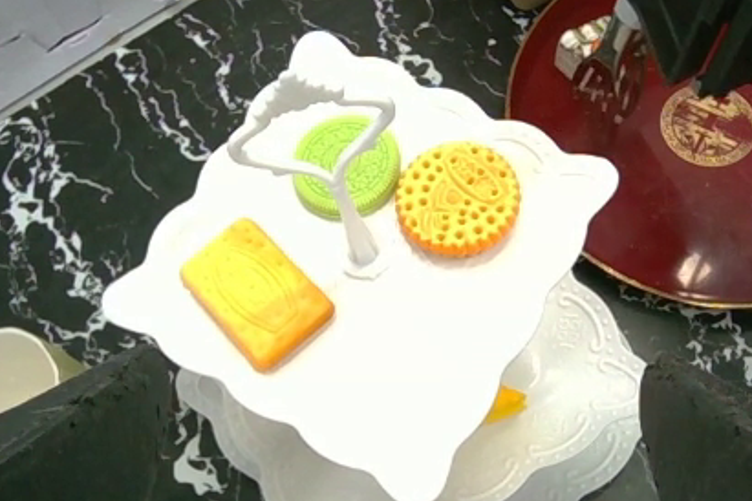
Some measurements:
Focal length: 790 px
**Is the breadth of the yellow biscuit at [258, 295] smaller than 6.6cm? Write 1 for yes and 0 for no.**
1

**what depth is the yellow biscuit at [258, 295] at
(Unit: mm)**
295mm

